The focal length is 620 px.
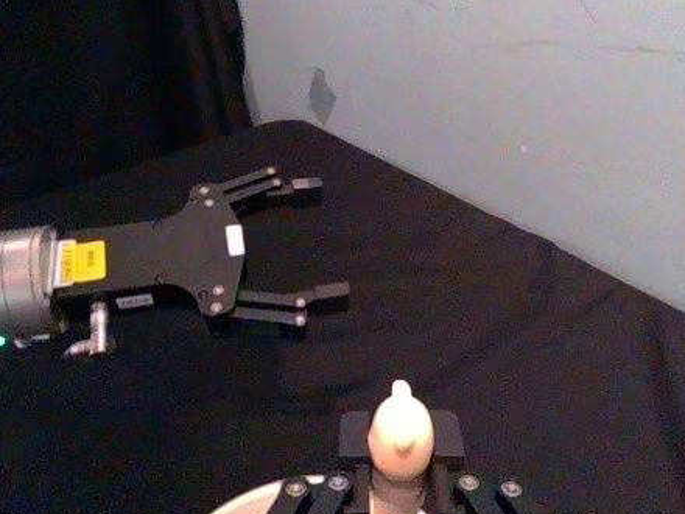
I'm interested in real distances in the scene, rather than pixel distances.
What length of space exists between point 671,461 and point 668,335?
106mm

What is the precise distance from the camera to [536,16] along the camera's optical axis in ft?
1.472

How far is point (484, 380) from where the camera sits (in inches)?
15.97

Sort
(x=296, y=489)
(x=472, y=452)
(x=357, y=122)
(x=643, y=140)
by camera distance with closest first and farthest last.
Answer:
(x=296, y=489)
(x=472, y=452)
(x=643, y=140)
(x=357, y=122)

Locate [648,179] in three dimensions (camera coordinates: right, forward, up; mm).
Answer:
(218, 424, 55)

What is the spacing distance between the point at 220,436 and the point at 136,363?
0.106 meters

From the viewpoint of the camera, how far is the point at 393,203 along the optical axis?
614 mm

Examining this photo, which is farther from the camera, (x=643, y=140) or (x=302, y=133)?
(x=302, y=133)

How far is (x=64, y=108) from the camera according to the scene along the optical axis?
0.859m

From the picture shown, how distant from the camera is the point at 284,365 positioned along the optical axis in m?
0.443

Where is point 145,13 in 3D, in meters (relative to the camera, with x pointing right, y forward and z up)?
(-0.278, 0.867, 0.346)

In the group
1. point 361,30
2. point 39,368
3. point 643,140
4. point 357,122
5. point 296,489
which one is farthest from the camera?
point 357,122

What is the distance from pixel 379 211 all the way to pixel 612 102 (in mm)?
249

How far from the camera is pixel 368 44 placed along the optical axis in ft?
2.120

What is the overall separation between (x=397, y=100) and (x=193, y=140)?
441 mm

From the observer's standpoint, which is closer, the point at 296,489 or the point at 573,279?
the point at 296,489

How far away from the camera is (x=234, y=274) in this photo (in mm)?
318

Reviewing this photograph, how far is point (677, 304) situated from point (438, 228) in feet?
0.694

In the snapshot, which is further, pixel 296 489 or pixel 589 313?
pixel 589 313

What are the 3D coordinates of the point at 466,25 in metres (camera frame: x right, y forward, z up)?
(0.107, 0.514, 0.199)

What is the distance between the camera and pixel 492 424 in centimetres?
37.6

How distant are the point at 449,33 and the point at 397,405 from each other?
0.465m

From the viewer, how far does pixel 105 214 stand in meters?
0.679
